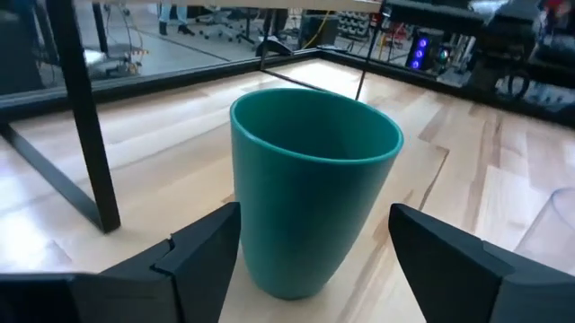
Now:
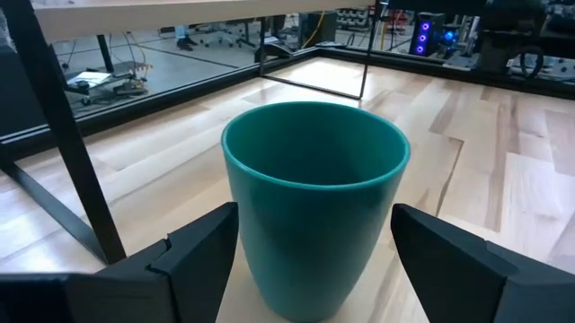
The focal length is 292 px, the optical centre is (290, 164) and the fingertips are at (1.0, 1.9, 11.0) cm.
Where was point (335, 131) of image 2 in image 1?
[335, 120]
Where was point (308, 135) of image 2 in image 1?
[309, 120]
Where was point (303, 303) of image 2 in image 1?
[288, 280]
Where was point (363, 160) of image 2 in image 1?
[358, 146]
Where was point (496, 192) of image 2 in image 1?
[475, 199]
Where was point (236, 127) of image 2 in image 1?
[245, 103]
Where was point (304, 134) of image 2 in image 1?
[305, 118]
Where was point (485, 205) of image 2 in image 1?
[464, 209]
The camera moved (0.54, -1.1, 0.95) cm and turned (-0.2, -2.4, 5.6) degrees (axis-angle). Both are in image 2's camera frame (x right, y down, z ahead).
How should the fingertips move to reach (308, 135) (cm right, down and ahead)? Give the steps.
In image 1: (309, 120)
Lens distortion: small
Without the rotation = (309, 120) rotated by (0.2, 2.4, -5.6) degrees = (317, 117)
Parallax in y = 117 - 135 = -18 px
Pixels from centre = 117 - 164 = -47 px
Depth = (focal length · move down - pixels from centre · move ahead) / parallax = (292 · (-1.1) - (-47) · 0.95) / (-18) = (-321.2 - (-44.65)) / (-18) = -276.55 / (-18) = 15.4 cm
Right of the camera = (x - centre x) · depth / focal length = (308 - 290) · 15.4 / 292 = 0.9 cm
Down from the camera = (y - centre y) · depth / focal length = (135 - 164) · 15.4 / 292 = -1.5 cm
Offset = (right, down, depth) - fingertips = (0.9, -1.5, 15.4) - (1.0, 1.9, 11.0) = (-0.1, -3.4, 4.4) cm
Would closing now pinch that exact spot? no
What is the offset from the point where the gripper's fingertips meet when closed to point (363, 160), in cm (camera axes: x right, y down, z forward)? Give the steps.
In image 1: (358, 146)
Lens distortion: small
Without the rotation = (358, 146) rotated by (0.2, 2.4, -5.6) degrees = (369, 138)
Parallax in y = 138 - 160 = -22 px
Pixels from centre = 138 - 164 = -26 px
Depth = (focal length · move down - pixels from centre · move ahead) / parallax = (292 · (-1.1) - (-26) · 0.95) / (-22) = (-321.2 - (-24.7)) / (-22) = -296.5 / (-22) = 13.5 cm
Right of the camera = (x - centre x) · depth / focal length = (363 - 290) · 13.5 / 292 = 3.4 cm
Down from the camera = (y - centre y) · depth / focal length = (160 - 164) · 13.5 / 292 = -0.2 cm
Offset = (right, down, depth) - fingertips = (3.4, -0.2, 13.5) - (1.0, 1.9, 11.0) = (2.4, -2.1, 2.5) cm
Would closing now pinch that exact spot? no
